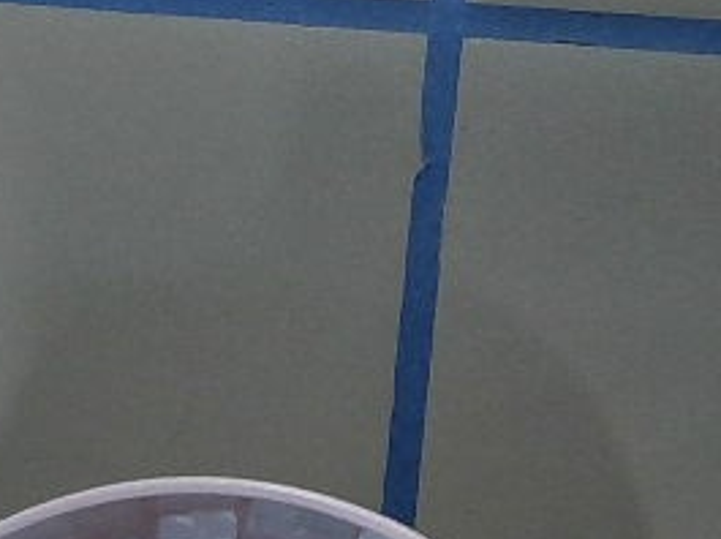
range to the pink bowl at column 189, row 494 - 27 centimeters
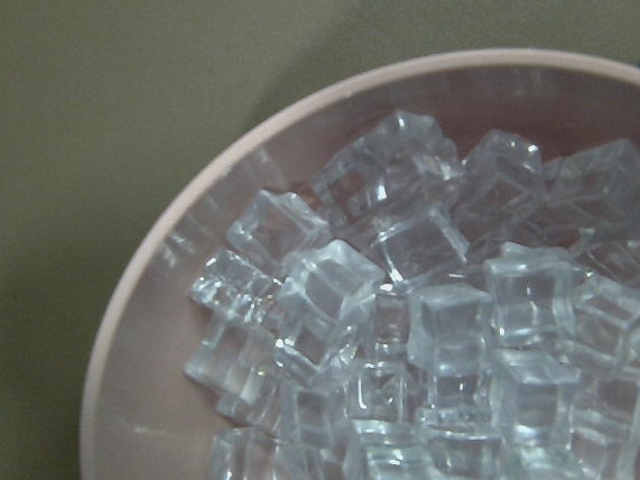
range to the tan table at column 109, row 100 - 21 centimeters
